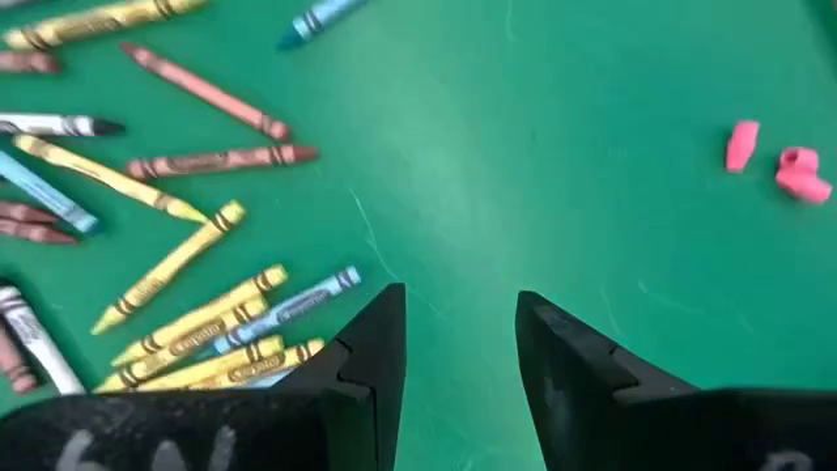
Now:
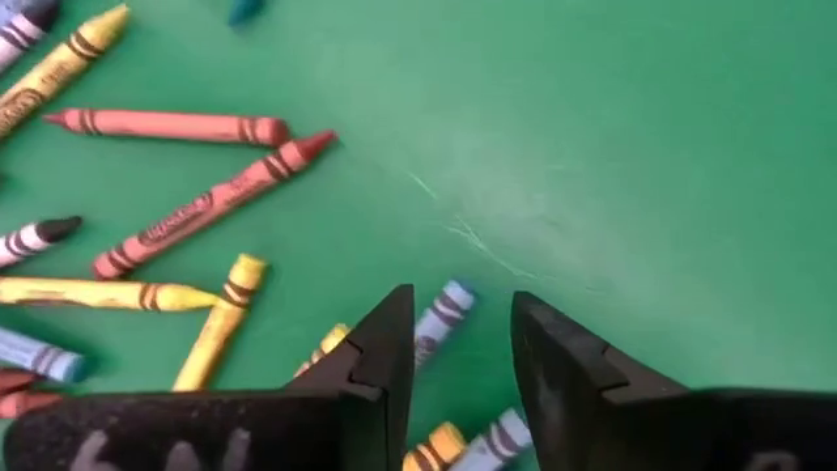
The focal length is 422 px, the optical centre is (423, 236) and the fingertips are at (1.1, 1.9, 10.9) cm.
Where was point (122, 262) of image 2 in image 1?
[150, 172]
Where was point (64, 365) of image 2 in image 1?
[85, 222]
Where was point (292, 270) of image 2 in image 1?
[262, 220]
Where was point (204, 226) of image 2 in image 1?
[215, 173]
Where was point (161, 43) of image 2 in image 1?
[221, 31]
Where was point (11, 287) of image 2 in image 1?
[59, 154]
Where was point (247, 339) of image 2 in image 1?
[220, 251]
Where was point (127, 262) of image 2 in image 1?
[154, 174]
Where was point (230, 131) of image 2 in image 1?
[254, 120]
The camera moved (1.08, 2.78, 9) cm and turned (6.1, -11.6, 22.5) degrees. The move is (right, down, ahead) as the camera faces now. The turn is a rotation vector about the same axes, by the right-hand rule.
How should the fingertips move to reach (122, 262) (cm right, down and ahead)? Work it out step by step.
Match in image 1: (150, 172)
Lens distortion: small
With the camera's turn undone = (150, 172) rotated by (-6.1, 11.6, -22.5) degrees = (261, 303)
Shift in x = 261 - 122 = 139 px
Pixels from centre = 261 - 423 = -162 px
Depth = (focal length * move right - pixels from centre * move ahead) / shift = (422 * 1.08 - (-162) * 9) / 139 = (455.76 - (-1458)) / 139 = 1913.76 / 139 = 13.8 cm
Right of the camera ~ -10.0 cm
Down from the camera ~ 0.9 cm
Offset = (right, down, depth) - fingertips = (-10.0, 0.9, 13.8) - (1.1, 1.9, 10.9) = (-11.1, -1.0, 2.9) cm
If I closed now, would that point be between the fingertips? no
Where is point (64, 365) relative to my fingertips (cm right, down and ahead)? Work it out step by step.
Match in image 1: (85, 222)
Lens distortion: small
With the camera's turn undone = (85, 222) rotated by (-6.1, 11.6, -22.5) degrees = (227, 366)
Shift in x = 227 - 64 = 163 px
Pixels from centre = 227 - 423 = -196 px
Depth = (focal length * move right - pixels from centre * move ahead) / shift = (422 * 1.08 - (-196) * 9) / 163 = (455.76 - (-1764)) / 163 = 2219.76 / 163 = 13.6 cm
Right of the camera = (x - centre x) * depth / focal length = (64 - 423) * 13.6 / 422 = -11.6 cm
Down from the camera = (y - centre y) * depth / focal length = (365 - 236) * 13.6 / 422 = 4.2 cm
Offset = (right, down, depth) - fingertips = (-11.6, 4.2, 13.6) - (1.1, 1.9, 10.9) = (-12.7, 2.3, 2.7) cm
If I closed now, would that point be between the fingertips? no
